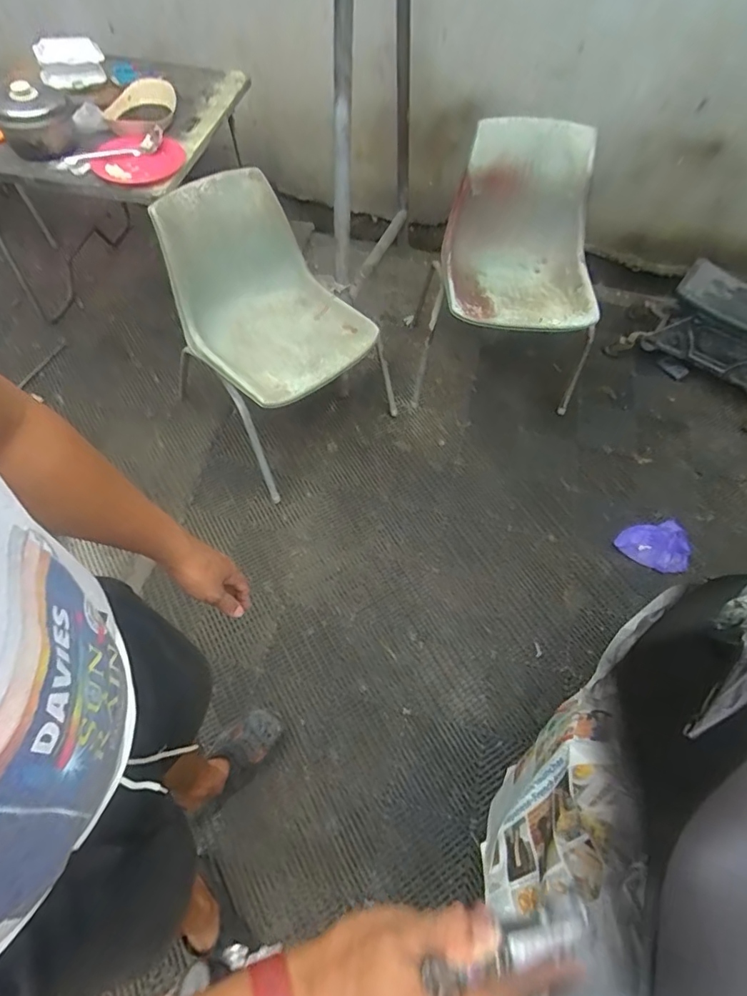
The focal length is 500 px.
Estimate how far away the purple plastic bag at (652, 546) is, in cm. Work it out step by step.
Edge pixels: (613, 546), (691, 546)
Real span ≈ 23.6 cm
Span in the image = 691 - 613 = 78 px
Distance from the camera = focal length × real span / span in the image = 500 × 23.6 / 78 = 151.3 cm
